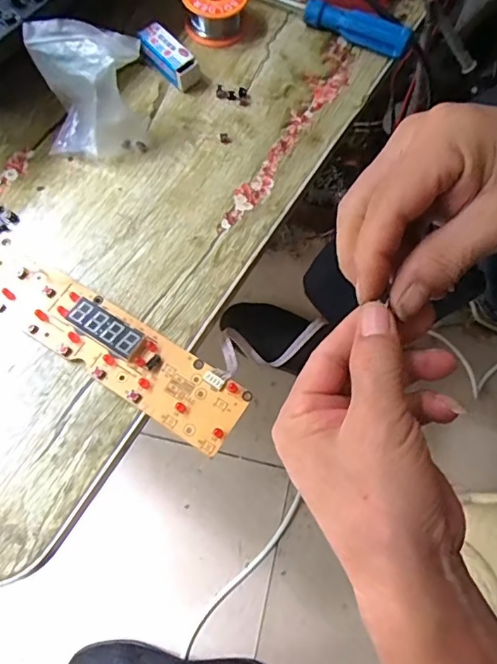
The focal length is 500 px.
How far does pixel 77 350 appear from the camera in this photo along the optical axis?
1.062 ft

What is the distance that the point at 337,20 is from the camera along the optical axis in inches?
16.44

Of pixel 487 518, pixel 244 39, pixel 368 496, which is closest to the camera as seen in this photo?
pixel 368 496

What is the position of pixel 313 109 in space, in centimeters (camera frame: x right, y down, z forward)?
(5.2, -17.8, 40.2)

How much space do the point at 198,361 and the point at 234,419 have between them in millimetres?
43

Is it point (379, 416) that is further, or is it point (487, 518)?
point (487, 518)

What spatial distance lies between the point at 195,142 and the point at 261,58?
0.099 meters

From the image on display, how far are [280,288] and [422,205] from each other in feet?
2.061

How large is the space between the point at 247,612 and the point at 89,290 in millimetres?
559

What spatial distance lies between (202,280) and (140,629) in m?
0.572

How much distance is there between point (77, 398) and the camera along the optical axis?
318mm

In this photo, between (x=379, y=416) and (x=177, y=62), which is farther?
(x=177, y=62)

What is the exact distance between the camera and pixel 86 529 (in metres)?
0.731

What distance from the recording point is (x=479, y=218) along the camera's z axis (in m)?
0.231

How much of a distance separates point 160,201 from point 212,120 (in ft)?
0.265

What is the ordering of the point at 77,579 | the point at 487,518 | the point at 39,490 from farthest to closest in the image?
the point at 77,579 > the point at 487,518 > the point at 39,490

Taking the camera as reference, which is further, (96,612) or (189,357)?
(96,612)

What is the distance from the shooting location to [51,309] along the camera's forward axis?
0.334 m

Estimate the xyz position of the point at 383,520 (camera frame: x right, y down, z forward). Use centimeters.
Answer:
(5.7, 8.0, 21.3)

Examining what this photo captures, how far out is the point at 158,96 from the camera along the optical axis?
0.400 meters

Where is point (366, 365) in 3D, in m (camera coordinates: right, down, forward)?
(0.055, 0.015, 0.232)

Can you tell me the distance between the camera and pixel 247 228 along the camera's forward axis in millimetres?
362

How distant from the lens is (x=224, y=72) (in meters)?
0.406
